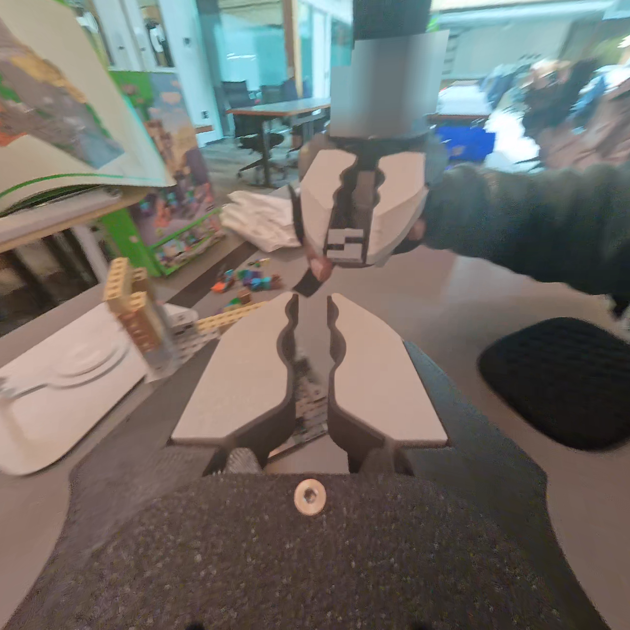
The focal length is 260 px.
Which is at less depth: the spot at (484, 39) or the spot at (236, 265)? Answer in a sentence.
It looks like the spot at (236, 265) is nearer.

camera to the spot at (115, 84) distance pls
Answer in a sentence.
I'd estimate 0.298 meters.

Find the distance between the spot at (404, 375) and the camera. Answer in a sentence.
That's 0.081 meters.

How far off is the spot at (484, 39) from the spot at (578, 281)? Tell me briefly.
Around 6.765 meters.

